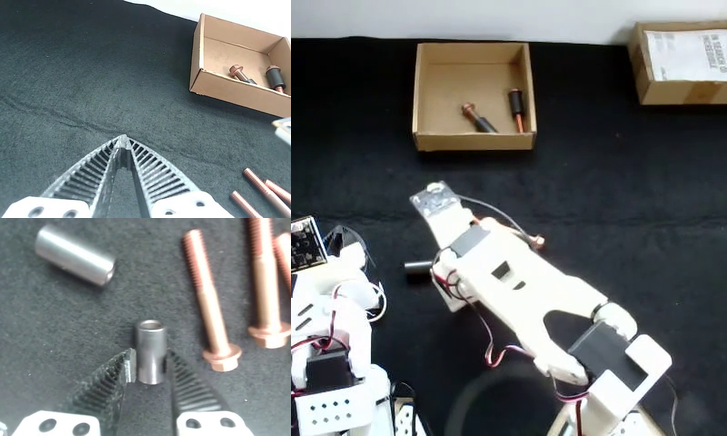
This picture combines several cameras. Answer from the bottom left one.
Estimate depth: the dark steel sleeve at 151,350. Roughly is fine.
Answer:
About 12 centimeters.
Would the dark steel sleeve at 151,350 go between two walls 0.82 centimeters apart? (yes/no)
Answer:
No.
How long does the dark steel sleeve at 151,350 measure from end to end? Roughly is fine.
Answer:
About 4 centimeters.
